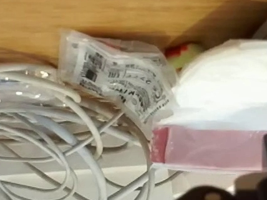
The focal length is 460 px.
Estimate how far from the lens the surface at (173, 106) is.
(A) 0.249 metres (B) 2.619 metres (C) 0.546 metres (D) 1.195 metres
(A) 0.249 metres

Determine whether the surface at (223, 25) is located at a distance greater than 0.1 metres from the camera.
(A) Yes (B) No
(A) Yes

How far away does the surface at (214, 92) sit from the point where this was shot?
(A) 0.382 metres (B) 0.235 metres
(B) 0.235 metres

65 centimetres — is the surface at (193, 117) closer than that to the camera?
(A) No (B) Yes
(B) Yes

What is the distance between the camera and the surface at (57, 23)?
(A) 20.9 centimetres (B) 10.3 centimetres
(A) 20.9 centimetres

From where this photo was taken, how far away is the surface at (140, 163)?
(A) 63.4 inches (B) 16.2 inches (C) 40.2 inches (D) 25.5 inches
(B) 16.2 inches

